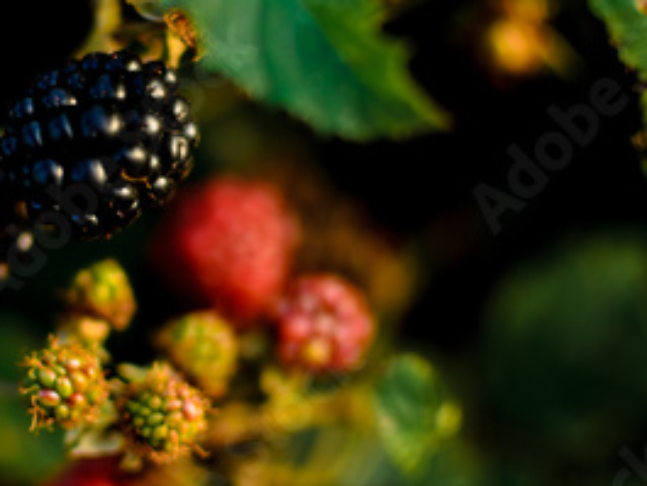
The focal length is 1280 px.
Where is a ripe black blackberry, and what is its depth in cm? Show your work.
Position in the image: (98, 142)
Edge pixels: (13, 186), (186, 101)
Apparent size = √((186 − 13)² + (186 − 101)²) = 193 px
True size ≈ 2.0 cm
Depth = focal length × true size ÷ apparent size = 1280 × 2.0 ÷ 193 = 13.3 cm
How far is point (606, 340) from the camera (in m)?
0.204
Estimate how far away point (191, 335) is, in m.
0.152
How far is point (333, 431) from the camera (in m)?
0.185
